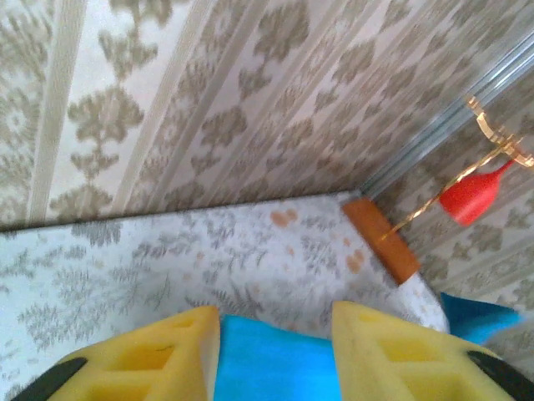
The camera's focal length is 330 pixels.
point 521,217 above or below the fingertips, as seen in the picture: above
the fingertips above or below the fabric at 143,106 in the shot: below
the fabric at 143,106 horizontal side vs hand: left
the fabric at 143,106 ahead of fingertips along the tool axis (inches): 10
